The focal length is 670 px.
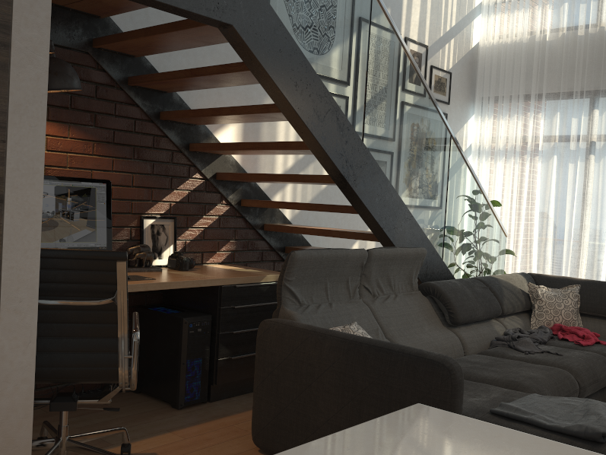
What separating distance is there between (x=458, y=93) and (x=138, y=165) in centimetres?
416

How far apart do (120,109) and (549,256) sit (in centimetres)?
474

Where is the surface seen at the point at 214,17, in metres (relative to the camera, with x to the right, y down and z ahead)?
(-0.39, -0.93, 2.97)

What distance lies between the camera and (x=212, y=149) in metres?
4.29

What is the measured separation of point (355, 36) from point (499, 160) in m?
3.81

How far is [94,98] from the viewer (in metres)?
3.90

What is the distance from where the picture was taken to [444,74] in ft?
22.6

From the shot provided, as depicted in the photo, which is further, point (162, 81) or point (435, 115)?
point (435, 115)

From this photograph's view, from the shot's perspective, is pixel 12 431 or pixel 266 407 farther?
pixel 266 407

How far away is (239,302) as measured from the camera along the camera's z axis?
4.06 metres

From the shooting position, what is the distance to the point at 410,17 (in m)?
6.38

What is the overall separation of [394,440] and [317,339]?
75.8 inches

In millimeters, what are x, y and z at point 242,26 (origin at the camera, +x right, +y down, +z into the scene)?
(-278, -929, 3108)

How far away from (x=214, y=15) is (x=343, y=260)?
140cm

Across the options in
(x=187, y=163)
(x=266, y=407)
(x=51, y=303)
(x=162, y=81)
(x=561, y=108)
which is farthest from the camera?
(x=561, y=108)

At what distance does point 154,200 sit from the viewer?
428cm

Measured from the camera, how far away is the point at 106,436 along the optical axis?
3003 millimetres

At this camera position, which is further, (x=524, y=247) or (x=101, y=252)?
(x=524, y=247)

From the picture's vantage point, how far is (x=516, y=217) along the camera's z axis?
7072mm

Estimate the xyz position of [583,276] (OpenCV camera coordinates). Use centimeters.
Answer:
(270, 47, 657)

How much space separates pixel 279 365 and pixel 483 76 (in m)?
5.14

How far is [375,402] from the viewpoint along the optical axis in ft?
9.16

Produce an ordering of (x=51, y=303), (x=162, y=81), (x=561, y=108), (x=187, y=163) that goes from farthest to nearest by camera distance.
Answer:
(x=561, y=108), (x=187, y=163), (x=162, y=81), (x=51, y=303)
